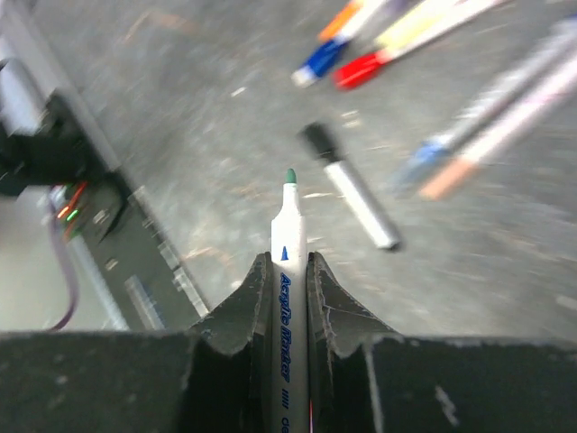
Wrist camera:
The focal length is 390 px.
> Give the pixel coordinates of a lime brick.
not visible
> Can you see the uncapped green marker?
yep
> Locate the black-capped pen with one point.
(349, 185)
